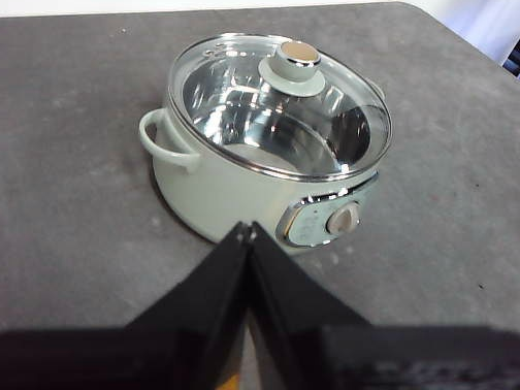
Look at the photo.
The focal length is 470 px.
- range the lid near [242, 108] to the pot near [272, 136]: 55 millimetres
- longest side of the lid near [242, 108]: 234 millimetres
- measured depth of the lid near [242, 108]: 571 millimetres
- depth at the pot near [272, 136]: 592 millimetres
